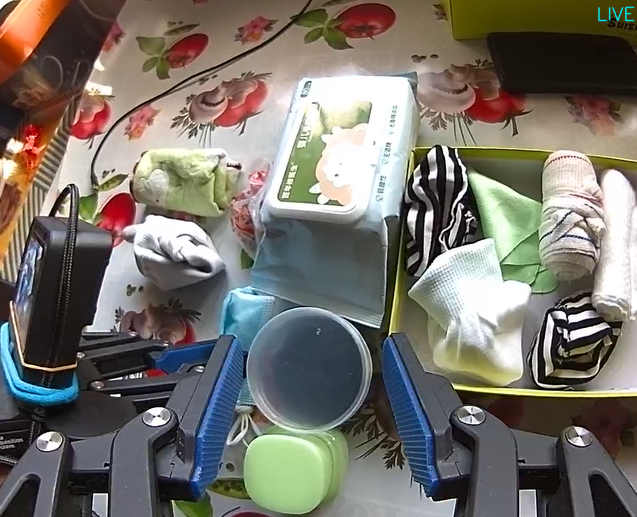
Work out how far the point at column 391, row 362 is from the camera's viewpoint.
109 millimeters
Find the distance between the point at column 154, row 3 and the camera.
441 millimeters
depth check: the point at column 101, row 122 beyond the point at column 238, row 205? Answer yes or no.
yes
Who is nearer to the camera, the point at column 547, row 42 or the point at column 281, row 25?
the point at column 547, row 42
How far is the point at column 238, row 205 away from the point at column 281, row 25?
266 millimeters
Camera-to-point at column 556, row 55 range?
255 millimeters
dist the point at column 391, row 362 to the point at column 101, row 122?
502 millimeters
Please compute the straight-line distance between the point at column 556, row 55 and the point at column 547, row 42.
19 millimeters
